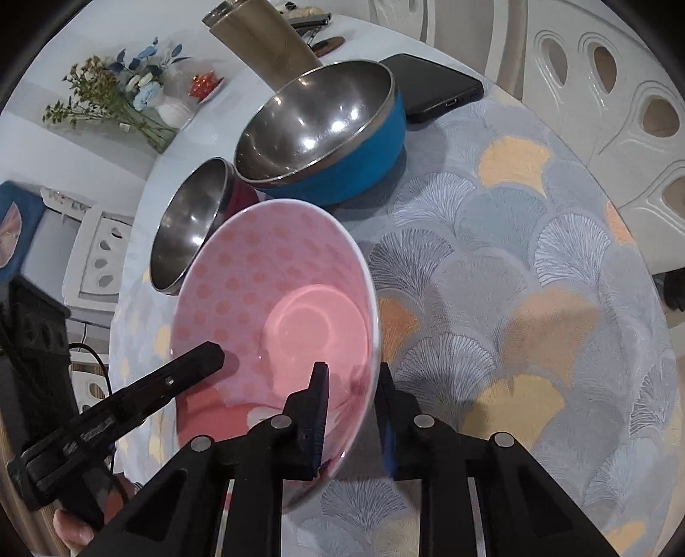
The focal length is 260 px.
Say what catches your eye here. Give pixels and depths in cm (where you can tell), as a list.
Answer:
- dark phone [433,87]: 15.7 cm
- blue-sided bowl [325,133]
- tan tumbler [266,41]

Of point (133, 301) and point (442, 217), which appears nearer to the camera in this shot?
point (442, 217)

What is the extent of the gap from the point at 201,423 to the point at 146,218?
557 millimetres

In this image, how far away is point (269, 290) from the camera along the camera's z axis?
166 mm

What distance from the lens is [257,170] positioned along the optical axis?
0.16m

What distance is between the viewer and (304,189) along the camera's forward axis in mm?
141

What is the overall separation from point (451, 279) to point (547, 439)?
0.10 metres

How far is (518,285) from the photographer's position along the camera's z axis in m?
0.12

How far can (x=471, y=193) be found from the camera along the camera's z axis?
136 mm

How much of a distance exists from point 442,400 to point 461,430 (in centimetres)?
2.0

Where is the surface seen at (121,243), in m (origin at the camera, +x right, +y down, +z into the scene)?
(-0.663, -0.177, 0.560)

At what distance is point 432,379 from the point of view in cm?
12.7

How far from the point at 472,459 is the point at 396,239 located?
0.410 ft

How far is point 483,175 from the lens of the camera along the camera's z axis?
0.13 meters

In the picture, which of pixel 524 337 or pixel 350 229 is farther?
pixel 350 229

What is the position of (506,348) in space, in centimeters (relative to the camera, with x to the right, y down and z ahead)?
(8.1, 2.2, 11.2)

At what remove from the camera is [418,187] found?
15.4cm

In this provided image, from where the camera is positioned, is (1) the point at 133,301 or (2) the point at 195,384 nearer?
(2) the point at 195,384
